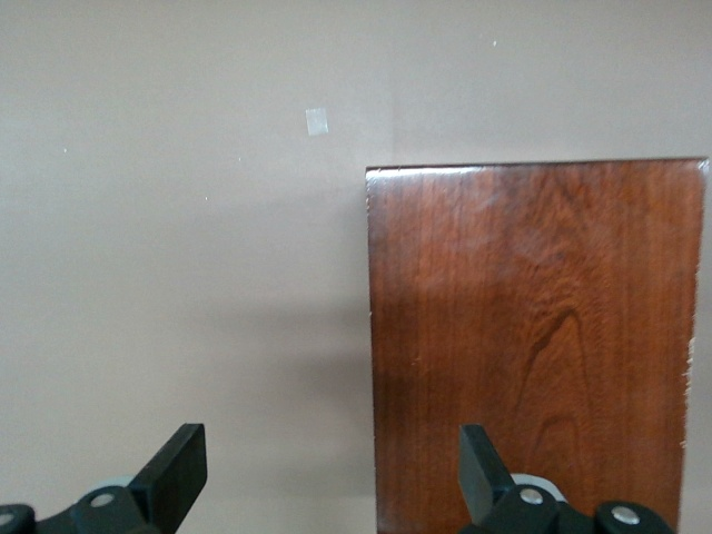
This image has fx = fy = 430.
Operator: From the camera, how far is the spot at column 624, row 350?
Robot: About 343 millimeters
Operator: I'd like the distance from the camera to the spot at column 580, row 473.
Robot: About 359 millimeters
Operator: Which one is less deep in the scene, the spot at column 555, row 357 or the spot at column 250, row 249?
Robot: The spot at column 555, row 357
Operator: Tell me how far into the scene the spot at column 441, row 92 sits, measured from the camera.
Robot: About 517 millimeters
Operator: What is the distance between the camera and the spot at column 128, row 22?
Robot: About 509 millimeters
